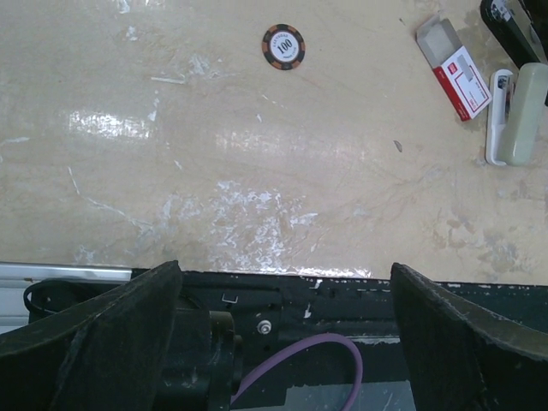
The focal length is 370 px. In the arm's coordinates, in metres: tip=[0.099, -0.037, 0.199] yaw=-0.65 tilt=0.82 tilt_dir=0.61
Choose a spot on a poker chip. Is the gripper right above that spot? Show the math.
Poker chip: pixel (282, 42)
Where the gripper would land: (227, 219)
Offset right in the picture ≈ 0.049 m
Offset up in the picture ≈ 0.160 m
Picture right, in the arm's axes = (cos(yaw), sin(yaw)) = (cos(-0.65), sin(-0.65)) = (0.796, -0.605)
Picture up, in the arm's axes = (-sin(yaw), cos(yaw)) = (0.605, 0.796)
Move = offset right × picture right + offset up × picture up = 0.049 × (0.796, -0.605) + 0.160 × (0.605, 0.796) = (0.136, 0.098) m
Goal = tip + move = (0.099, -0.037) + (0.136, 0.098) = (0.235, 0.061) m
Distance to move = √(0.136² + 0.098²) = 0.168 m
Lined up (within 0.02 m)? 0.168 ≥ 0.02, so no
